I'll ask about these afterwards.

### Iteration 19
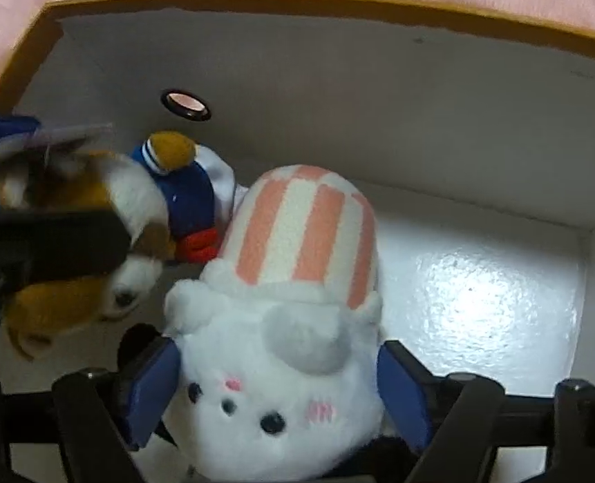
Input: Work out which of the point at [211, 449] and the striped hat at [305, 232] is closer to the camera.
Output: the point at [211, 449]
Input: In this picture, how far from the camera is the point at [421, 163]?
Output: around 197 mm
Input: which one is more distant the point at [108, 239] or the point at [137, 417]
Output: the point at [108, 239]
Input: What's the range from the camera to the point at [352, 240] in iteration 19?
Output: around 145 mm

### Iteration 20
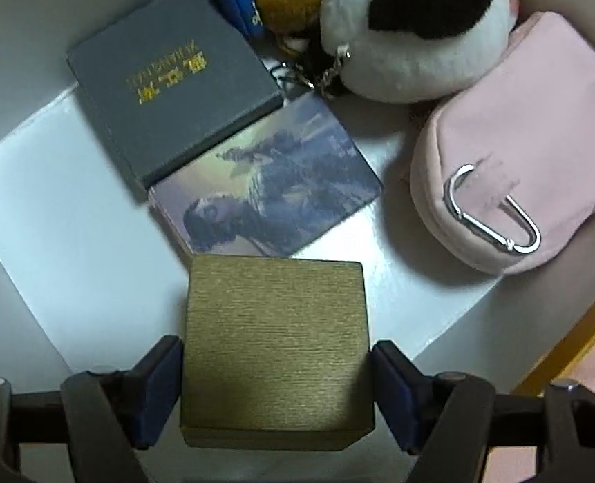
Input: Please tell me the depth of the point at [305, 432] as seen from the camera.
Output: around 125 mm
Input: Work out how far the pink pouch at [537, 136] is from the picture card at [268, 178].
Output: around 117 mm
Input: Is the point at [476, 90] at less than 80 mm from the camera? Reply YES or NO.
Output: NO
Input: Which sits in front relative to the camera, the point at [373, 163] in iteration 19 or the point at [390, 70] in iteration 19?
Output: the point at [390, 70] in iteration 19
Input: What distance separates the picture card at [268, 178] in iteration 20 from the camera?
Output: around 216 mm
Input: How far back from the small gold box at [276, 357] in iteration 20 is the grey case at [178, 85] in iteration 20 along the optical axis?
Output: around 75 mm
